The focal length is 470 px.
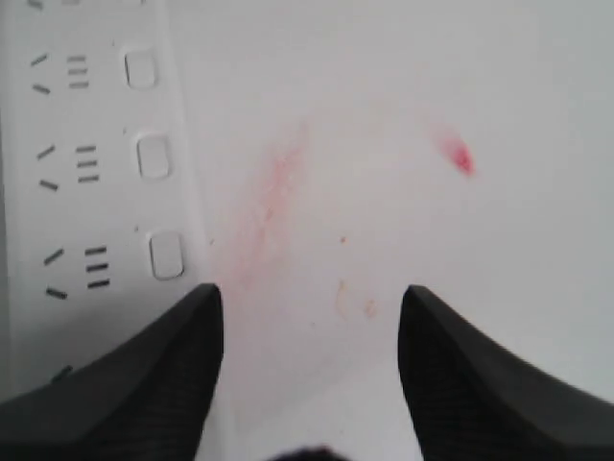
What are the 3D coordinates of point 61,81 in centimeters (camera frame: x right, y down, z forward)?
(-10.1, -5.3, 19.7)

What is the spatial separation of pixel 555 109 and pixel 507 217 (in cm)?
8.4

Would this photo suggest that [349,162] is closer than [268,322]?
No

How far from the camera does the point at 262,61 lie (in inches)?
10.05

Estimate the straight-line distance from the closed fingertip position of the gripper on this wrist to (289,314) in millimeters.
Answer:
98

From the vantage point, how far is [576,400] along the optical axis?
6.7 centimetres

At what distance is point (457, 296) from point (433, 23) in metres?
0.165

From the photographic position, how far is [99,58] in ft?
0.668

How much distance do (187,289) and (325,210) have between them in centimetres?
8.3

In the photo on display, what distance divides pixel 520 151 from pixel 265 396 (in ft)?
0.641

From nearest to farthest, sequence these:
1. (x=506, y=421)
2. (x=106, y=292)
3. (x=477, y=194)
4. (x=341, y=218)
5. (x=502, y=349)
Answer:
1. (x=506, y=421)
2. (x=502, y=349)
3. (x=106, y=292)
4. (x=341, y=218)
5. (x=477, y=194)

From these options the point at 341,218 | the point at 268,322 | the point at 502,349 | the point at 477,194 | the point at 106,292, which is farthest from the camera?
the point at 477,194

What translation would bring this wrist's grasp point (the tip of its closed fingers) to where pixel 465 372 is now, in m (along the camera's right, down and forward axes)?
(0.024, -0.007, -0.043)

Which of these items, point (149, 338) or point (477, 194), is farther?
point (477, 194)

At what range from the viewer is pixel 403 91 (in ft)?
0.885

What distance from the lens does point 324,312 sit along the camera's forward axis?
22.1 centimetres

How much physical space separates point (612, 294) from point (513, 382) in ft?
0.761

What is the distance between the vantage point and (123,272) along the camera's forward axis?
180 millimetres

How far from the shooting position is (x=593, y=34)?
0.317m

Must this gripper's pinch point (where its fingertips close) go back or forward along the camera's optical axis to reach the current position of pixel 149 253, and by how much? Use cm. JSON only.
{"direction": "forward", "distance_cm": 6.5}

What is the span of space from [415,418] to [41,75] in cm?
18.9

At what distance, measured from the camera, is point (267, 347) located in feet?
0.688

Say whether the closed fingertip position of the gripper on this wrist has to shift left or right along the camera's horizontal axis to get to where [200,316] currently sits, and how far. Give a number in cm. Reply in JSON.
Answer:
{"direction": "left", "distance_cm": 2.3}

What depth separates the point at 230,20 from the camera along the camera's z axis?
0.848ft

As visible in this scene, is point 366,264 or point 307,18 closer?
point 366,264

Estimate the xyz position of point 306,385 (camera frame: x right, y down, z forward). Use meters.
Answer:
(0.000, 0.077, 0.209)

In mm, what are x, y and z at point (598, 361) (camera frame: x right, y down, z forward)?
(151, 78, 246)
